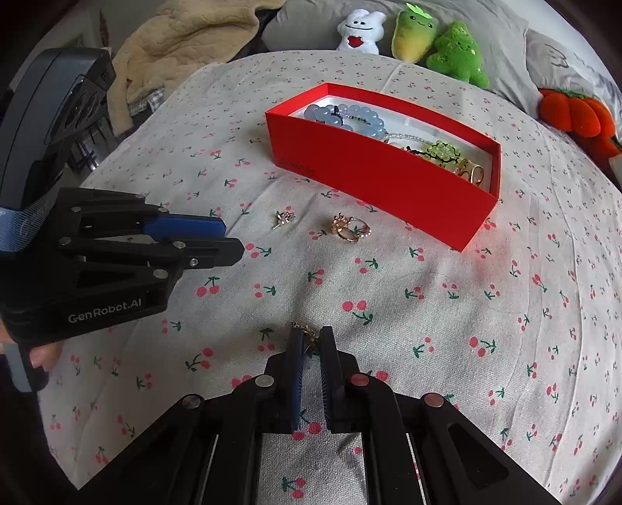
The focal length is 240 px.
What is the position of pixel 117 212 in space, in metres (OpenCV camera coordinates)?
(-0.111, -0.035, 0.099)

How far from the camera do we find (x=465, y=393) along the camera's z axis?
0.10m

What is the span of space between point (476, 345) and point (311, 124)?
0.17m

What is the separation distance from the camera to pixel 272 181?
18.7cm

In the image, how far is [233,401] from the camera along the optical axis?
6.5 cm

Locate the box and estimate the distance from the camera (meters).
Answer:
(373, 186), 0.157 meters

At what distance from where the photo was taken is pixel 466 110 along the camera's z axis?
0.766ft

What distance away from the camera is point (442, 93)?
0.25m

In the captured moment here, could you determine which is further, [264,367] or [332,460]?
[264,367]

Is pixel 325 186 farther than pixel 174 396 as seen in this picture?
Yes

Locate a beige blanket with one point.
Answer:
(186, 46)

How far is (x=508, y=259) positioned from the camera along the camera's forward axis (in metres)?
0.14

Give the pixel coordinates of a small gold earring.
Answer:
(308, 333)

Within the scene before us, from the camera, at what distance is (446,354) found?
0.361 ft

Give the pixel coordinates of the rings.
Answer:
(350, 229)

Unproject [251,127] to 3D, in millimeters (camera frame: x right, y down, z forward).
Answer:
(-71, -170, 235)

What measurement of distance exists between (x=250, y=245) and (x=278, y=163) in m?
0.09

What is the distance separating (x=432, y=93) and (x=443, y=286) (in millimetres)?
329

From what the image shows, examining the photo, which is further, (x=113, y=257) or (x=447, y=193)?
(x=447, y=193)

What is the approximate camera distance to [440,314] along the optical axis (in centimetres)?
12.1

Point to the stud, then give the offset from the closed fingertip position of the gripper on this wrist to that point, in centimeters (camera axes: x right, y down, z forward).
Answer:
(283,219), offset (-2.2, -7.5, 3.8)

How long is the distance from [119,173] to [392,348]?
396 mm
